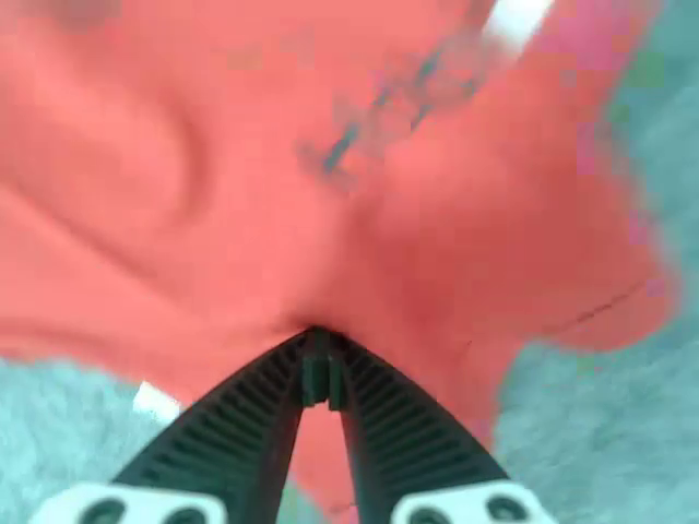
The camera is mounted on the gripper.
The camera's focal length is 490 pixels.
Along the viewing direction, how far away is the surface at x=615, y=55 in centimetres? A rough figure will do. approximately 13 cm
Along the viewing direction, how far away is the surface at x=75, y=224 in centimetres? A rough figure will do. approximately 14 cm
Along the viewing direction, how far away is the surface at x=190, y=484 in centimetres? A rough figure will do. approximately 8 cm
Along the viewing direction, how far away is the surface at x=296, y=505 in centimetres? A rough figure will do. approximately 18 cm
Along the viewing direction, how far away is the surface at x=158, y=342 in centimetres? A rough figure will do. approximately 15 cm
Along the viewing direction, how far away is the surface at x=297, y=492 in centimetres? A rough figure will do. approximately 18 cm
Guess how far the surface at x=423, y=130 is from the lens. Answer in centimetres. A rough figure will do. approximately 14 cm
